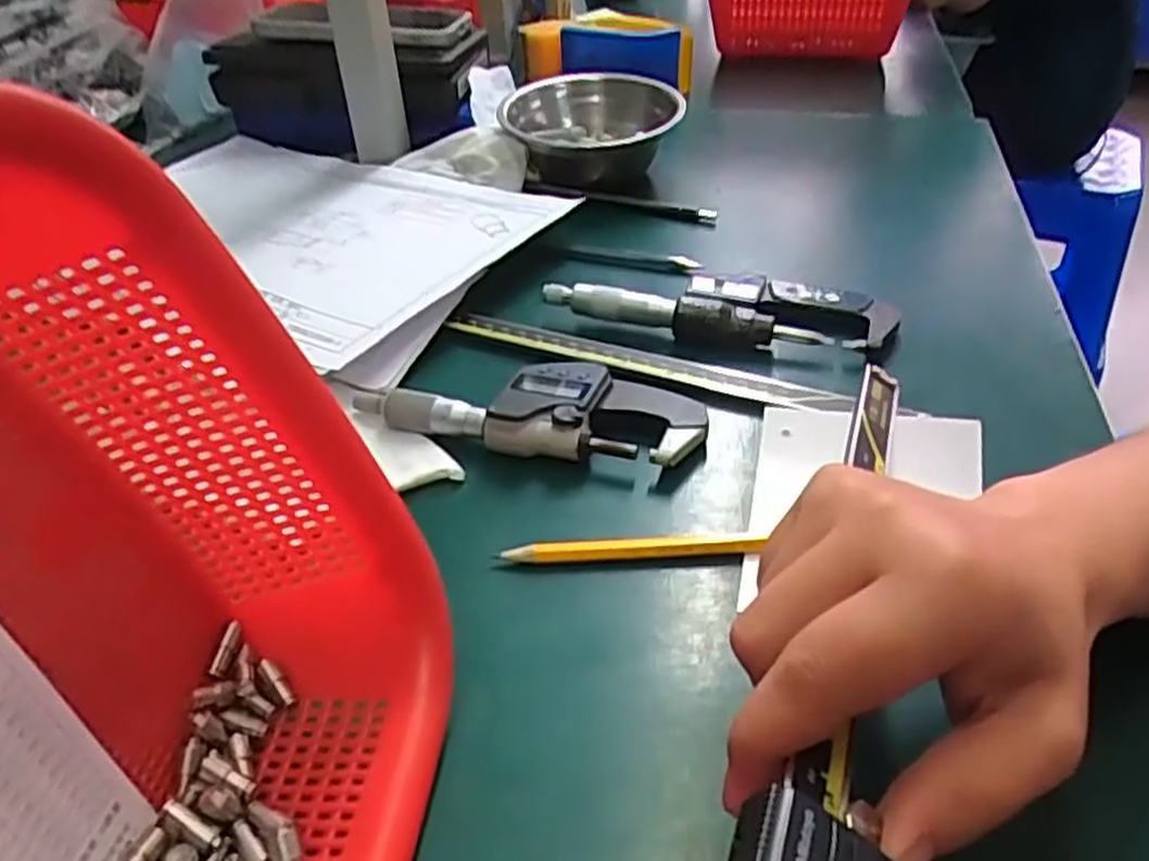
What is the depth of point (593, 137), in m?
0.569
